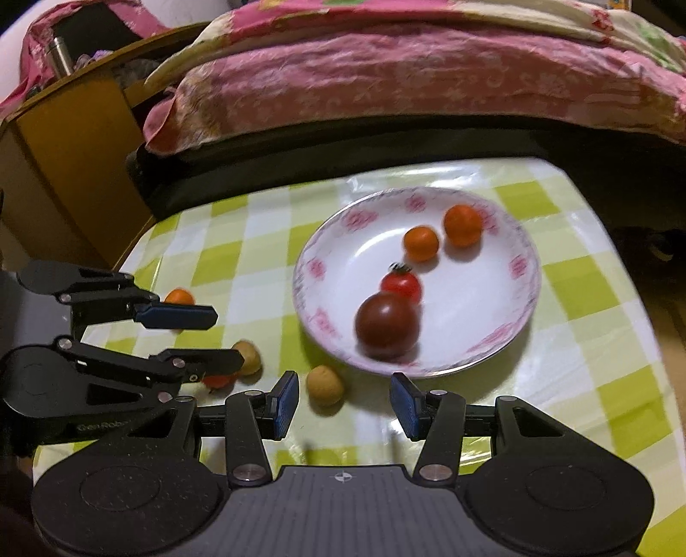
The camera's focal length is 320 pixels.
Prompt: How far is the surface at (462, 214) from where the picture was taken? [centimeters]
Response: 23.8 centimeters.

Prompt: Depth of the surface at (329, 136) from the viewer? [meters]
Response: 0.343 meters.

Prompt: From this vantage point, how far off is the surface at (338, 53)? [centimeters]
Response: 27.8 centimeters.

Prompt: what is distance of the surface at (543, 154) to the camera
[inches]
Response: 12.0 inches.

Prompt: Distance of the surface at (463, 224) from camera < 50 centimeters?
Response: Yes.

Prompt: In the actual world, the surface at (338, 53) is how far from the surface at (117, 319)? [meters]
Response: 0.342 meters.

